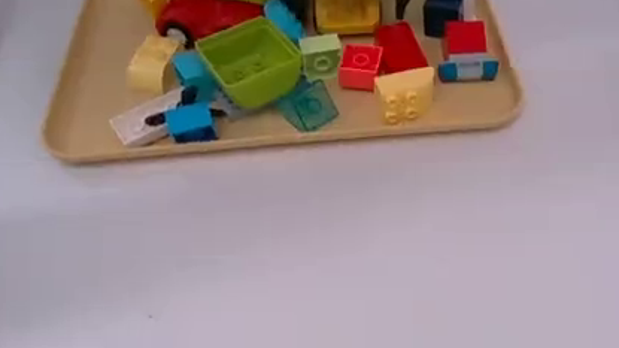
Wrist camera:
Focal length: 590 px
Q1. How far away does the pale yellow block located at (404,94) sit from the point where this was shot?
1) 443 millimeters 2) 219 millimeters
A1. 1) 443 millimeters

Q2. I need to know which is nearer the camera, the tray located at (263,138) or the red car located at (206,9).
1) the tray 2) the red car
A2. 1) the tray

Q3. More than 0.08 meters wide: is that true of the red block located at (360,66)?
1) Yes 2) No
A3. 2) No

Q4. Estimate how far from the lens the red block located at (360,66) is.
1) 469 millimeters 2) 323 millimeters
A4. 1) 469 millimeters

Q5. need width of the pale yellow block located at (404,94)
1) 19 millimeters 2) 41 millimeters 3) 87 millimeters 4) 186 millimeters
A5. 2) 41 millimeters

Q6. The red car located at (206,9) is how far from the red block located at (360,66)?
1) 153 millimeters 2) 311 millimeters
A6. 1) 153 millimeters

